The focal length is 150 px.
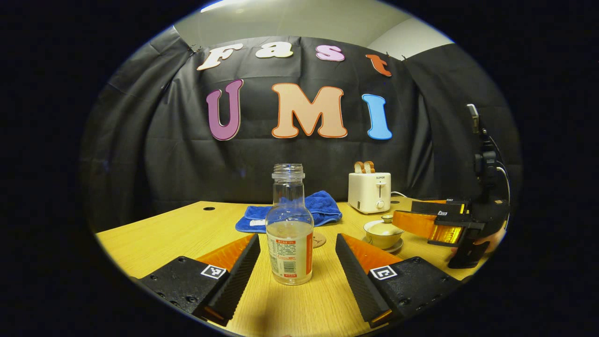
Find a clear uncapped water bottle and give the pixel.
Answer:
(289, 234)

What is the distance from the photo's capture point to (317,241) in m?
0.288

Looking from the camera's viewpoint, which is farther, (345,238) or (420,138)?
(420,138)

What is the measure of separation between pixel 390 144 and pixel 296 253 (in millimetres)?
754

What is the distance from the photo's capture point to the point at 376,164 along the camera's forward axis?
0.663 metres

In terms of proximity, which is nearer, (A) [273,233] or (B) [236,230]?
(A) [273,233]

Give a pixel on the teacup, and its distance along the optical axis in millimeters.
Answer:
(383, 231), 207 millimeters

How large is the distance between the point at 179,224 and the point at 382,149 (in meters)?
0.909

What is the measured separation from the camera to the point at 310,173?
0.653 meters

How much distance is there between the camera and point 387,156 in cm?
66.5

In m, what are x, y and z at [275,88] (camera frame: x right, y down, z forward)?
(-0.114, -0.459, 0.617)

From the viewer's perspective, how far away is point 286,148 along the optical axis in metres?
0.643

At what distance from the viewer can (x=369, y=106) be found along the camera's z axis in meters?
0.657

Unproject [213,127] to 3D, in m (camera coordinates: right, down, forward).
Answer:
(-0.418, -0.242, 0.612)

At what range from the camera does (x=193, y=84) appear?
58.3 centimetres

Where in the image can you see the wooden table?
[178, 234]

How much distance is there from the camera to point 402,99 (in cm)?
66.4

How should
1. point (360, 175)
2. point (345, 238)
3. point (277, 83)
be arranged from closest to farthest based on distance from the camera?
point (345, 238) < point (360, 175) < point (277, 83)

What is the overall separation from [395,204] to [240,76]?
3.390 ft

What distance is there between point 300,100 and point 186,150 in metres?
0.642
